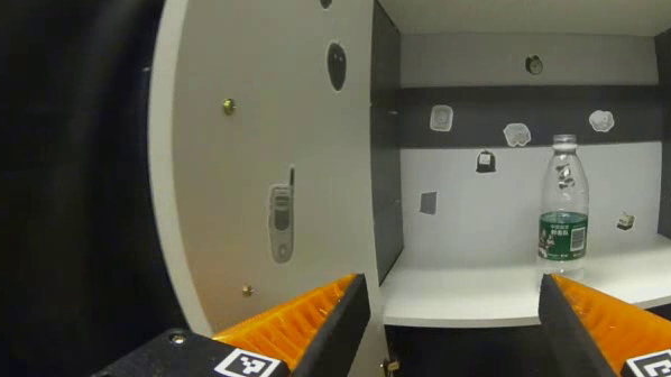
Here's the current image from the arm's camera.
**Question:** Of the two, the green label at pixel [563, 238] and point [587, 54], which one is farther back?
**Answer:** Point [587, 54].

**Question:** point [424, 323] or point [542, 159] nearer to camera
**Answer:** Point [424, 323].

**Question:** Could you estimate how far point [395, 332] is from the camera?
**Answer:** About 44.6 centimetres.

